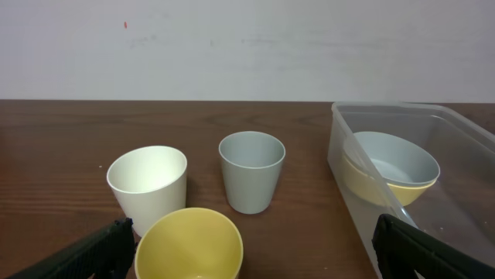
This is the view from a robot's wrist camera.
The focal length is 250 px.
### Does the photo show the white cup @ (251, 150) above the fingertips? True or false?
True.

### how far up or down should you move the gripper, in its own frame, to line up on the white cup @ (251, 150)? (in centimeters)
down by 8

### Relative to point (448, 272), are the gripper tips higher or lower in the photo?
Higher.

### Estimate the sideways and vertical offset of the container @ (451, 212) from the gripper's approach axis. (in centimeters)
right by 27 / down by 16

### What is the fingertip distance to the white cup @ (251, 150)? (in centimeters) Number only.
23

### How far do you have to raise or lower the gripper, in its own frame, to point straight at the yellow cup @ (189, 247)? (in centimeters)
down by 11

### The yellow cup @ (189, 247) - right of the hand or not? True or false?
False.

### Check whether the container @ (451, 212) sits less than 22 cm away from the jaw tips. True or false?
False.

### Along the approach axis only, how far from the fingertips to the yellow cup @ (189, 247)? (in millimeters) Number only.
90

